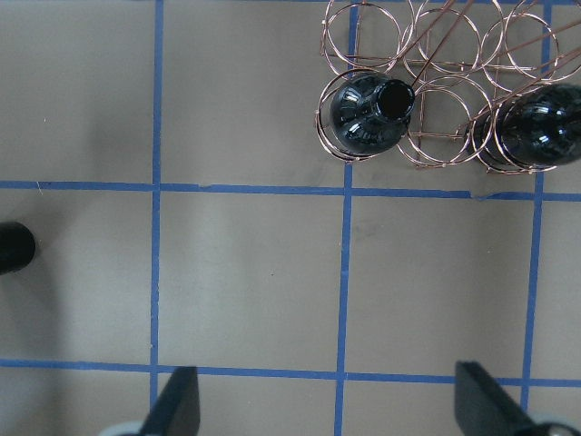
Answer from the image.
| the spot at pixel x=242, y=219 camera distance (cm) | 53.4 |
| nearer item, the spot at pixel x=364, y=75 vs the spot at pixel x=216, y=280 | spot at pixel x=364, y=75 |
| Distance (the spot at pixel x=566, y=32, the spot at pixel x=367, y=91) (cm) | 33.9 |
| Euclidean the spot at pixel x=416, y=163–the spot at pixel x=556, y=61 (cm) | 21.2 |
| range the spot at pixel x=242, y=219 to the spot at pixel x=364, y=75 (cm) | 24.6 |
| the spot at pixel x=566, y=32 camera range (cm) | 51.0 |
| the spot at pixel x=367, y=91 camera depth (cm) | 34.7 |
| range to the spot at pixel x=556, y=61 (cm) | 50.2 |
